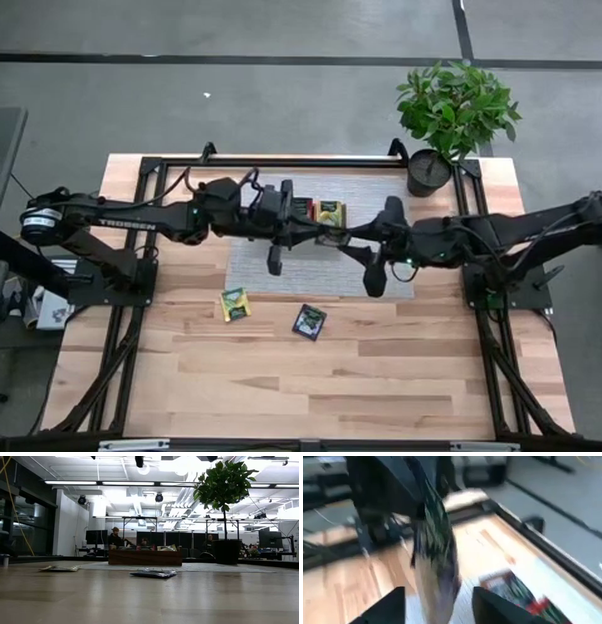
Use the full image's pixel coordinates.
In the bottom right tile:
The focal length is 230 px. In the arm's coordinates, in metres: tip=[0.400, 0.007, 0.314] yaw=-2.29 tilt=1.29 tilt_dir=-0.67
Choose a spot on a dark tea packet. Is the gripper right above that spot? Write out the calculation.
Dark tea packet: pixel (435, 562)
Going straight down, the gripper lands at: (442, 594)
Offset right in the image ≈ -0.001 m
Offset up in the image ≈ 0.007 m
Image right, in the arm's axes = (cos(yaw), sin(yaw)) = (cos(-2.29), sin(-2.29)) = (-0.659, -0.752)
Image up, in the arm's axes = (-sin(yaw), cos(yaw)) = (0.752, -0.659)
Move = offset right × image right + offset up × image up = -0.001 × (-0.659, -0.752) + 0.007 × (0.752, -0.659) = (0.006, -0.004) m
Target = tip + move = (0.400, 0.007) + (0.006, -0.004) = (0.406, 0.003) m
Length of the move = √(0.006² + (-0.004)²) = 0.007 m
Lined up (within 0.02 m)? 0.007 < 0.02, so yes
